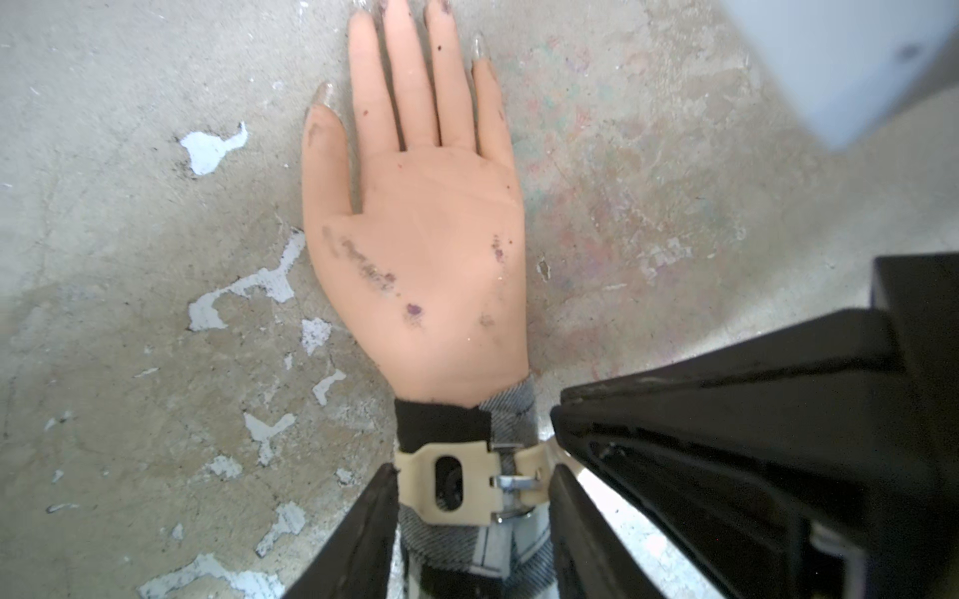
The left-right offset of the cream strap with respect to the end effector is 3 mm to the right.
